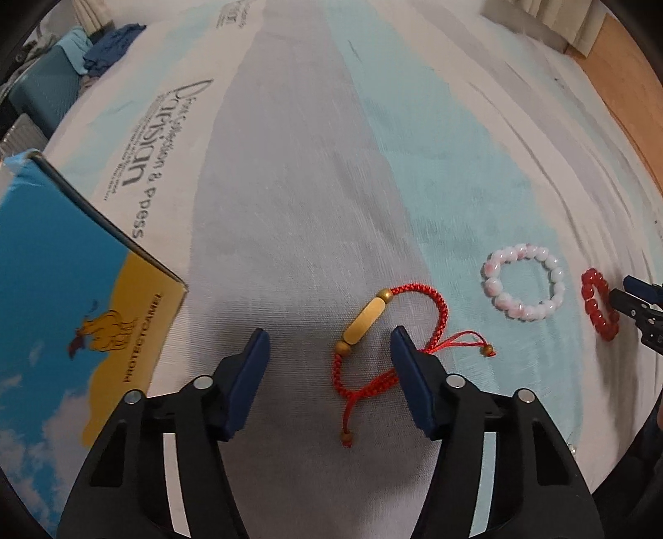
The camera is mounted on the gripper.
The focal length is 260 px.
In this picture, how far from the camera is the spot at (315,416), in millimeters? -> Roughly 115 millimeters.
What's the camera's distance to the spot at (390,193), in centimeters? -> Approximately 16.6 centimeters.
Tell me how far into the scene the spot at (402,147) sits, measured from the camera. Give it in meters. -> The spot at (402,147) sits about 0.187 meters away.
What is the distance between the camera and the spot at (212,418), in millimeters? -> It's roughly 63 millimeters from the lens.
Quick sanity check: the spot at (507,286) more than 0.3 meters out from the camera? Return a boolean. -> false
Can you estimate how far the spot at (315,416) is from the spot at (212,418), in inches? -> About 2.6 inches.
